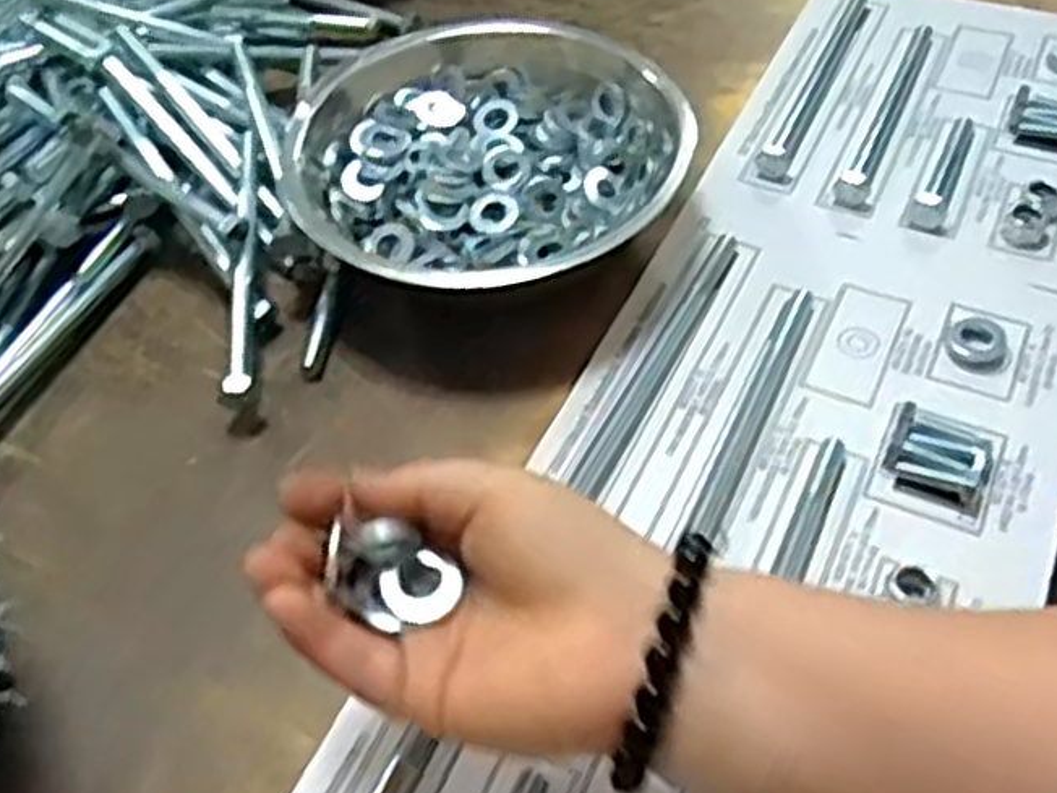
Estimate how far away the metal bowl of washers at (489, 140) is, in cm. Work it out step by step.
Edge pixels: (281, 156), (694, 156)
Physical size ~ 19.3 cm
Size in the image = 694 - 281 = 413 px
Focal length ~ 1130 px
Distance from the camera = focal length * physical size / size in the image = 1130 * 19.3 / 413 = 52.8 cm
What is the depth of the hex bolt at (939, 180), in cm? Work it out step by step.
Edge pixels: (958, 120), (920, 232)
Physical size ~ 5.7 cm
Size in the image = sqrt((958 - 920)**2 + (232 - 120)**2) = 118 px
Distance from the camera = focal length * physical size / size in the image = 1130 * 5.7 / 118 = 54.6 cm
